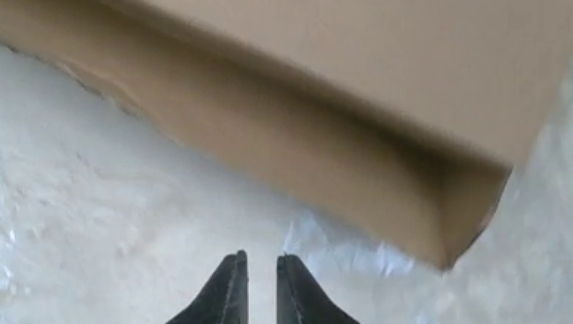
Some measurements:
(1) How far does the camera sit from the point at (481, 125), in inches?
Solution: Around 8.1 inches
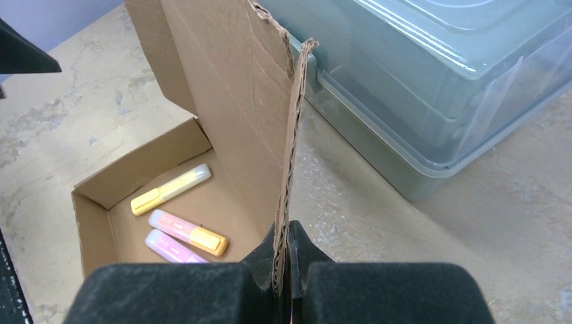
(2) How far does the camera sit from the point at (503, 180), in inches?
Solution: Around 13.6 inches
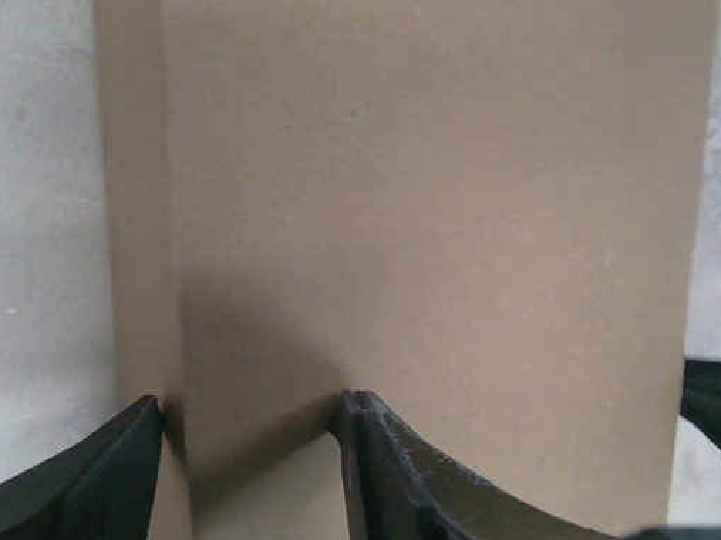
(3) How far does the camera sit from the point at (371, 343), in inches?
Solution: Around 6.1 inches
